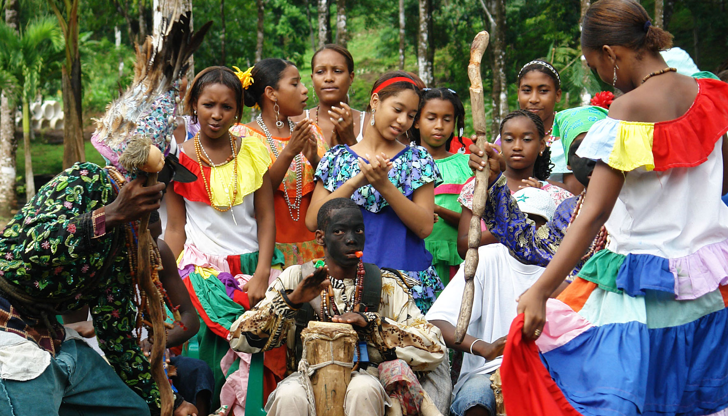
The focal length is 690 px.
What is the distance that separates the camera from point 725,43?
16.2 metres

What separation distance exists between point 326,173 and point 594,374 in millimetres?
2315

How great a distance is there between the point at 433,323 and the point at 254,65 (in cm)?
268

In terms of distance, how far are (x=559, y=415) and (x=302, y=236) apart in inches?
110

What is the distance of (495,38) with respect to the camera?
609 inches

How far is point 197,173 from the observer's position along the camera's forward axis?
479 cm

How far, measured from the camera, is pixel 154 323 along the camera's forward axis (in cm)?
324

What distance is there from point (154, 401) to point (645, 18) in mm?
2936

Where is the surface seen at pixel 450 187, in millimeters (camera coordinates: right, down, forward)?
(660, -154, 5253)

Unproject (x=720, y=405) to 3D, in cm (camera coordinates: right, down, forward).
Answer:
(148, 82, 286)

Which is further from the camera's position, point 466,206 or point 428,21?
point 428,21

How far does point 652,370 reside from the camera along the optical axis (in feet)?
9.15

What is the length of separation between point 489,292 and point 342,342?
1.30 metres

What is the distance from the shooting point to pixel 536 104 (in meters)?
5.52

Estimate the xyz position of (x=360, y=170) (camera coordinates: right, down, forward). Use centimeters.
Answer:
(-2, -23, 437)

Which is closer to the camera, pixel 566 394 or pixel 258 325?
pixel 566 394

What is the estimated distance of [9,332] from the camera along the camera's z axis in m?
2.95

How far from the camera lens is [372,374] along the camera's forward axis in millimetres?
3644

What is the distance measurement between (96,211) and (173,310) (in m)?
0.86

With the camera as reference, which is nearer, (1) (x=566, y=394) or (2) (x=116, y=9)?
(1) (x=566, y=394)

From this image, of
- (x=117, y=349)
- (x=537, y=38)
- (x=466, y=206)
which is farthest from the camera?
(x=537, y=38)

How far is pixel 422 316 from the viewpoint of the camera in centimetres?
388

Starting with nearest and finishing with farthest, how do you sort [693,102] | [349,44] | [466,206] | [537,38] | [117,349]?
[693,102] → [117,349] → [466,206] → [537,38] → [349,44]
